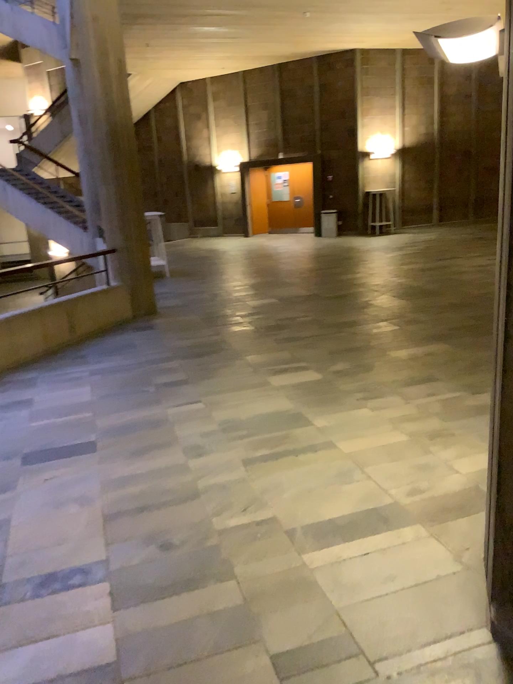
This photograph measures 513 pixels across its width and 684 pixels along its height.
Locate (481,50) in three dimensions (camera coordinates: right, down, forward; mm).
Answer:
(1121, -1410, 2822)

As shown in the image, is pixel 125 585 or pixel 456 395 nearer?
pixel 125 585

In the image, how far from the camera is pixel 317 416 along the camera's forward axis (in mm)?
3928

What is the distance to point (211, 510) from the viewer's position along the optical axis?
9.43 feet

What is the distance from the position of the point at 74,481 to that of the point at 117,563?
89 centimetres

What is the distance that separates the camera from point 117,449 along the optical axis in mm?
3635

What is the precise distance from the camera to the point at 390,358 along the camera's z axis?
4973mm

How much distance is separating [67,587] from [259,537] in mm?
854

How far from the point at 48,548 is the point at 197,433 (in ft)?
4.33

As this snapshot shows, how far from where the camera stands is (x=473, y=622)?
2047 mm

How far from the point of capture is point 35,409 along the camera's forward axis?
443 centimetres

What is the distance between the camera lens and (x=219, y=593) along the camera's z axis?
2.28 m

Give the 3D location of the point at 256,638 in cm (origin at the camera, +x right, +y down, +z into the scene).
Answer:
(0, 109, 204)

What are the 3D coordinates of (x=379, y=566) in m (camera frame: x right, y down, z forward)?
(0.52, 0.97, 2.37)

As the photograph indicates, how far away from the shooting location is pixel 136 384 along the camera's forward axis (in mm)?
4809

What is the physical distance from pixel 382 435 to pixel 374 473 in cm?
49

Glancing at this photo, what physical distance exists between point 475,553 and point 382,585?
461mm

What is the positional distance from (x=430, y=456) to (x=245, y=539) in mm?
1248

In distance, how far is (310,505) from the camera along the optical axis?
2.86 metres
